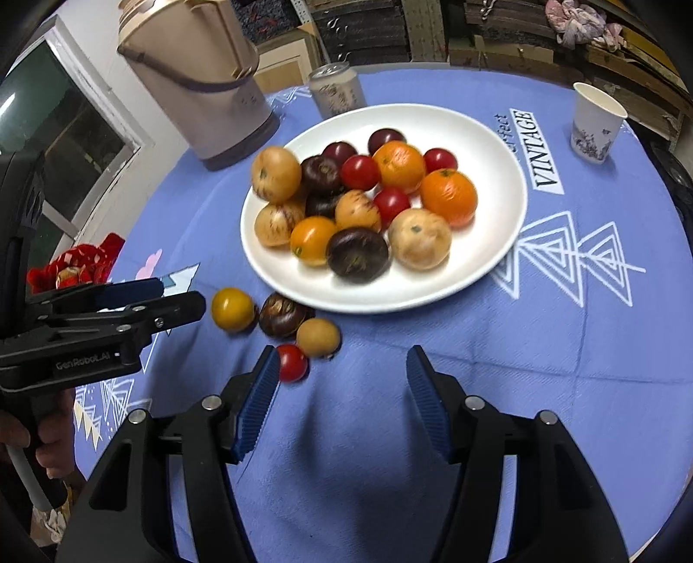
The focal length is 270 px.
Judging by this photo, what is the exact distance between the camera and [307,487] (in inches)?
5.71

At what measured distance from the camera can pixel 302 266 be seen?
0.216 meters

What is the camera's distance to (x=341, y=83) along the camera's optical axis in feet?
0.808

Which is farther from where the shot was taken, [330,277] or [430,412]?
[330,277]

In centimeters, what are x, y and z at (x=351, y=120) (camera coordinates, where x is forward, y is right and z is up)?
(27.4, 1.2, 19.6)

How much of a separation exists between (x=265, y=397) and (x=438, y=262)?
13.2 centimetres

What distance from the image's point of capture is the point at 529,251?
0.565ft

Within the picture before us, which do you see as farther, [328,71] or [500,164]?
[328,71]

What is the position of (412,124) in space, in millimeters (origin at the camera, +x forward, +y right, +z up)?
(253, 80, 181)

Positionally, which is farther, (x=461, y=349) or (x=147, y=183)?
(x=147, y=183)

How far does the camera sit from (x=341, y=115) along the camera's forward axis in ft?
0.897

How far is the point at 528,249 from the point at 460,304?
0.078 m

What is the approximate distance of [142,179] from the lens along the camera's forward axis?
0.964 m

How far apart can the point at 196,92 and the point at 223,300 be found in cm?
29.2

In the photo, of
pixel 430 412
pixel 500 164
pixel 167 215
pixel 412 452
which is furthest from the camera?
pixel 167 215

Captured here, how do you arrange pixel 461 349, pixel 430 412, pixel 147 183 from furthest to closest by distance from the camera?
pixel 147 183 > pixel 461 349 > pixel 430 412

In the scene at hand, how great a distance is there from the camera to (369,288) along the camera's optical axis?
19.0 centimetres

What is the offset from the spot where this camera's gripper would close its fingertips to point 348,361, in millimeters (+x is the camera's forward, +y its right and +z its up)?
(50, 4, -17)

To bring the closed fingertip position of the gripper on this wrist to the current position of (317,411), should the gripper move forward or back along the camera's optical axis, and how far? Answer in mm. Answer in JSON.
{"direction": "forward", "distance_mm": 40}

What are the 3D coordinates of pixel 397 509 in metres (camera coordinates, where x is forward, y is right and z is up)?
(0.123, 0.035, -0.144)

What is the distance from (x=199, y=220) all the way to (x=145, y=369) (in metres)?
0.209

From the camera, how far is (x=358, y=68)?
0.951 meters

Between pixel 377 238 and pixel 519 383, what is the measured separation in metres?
0.136

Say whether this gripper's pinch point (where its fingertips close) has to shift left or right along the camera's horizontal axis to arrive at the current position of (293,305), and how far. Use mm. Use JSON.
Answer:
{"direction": "left", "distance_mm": 36}

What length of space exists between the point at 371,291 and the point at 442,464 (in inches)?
5.05

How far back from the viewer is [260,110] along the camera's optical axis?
0.341m

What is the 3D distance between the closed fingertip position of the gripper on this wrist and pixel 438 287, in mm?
73
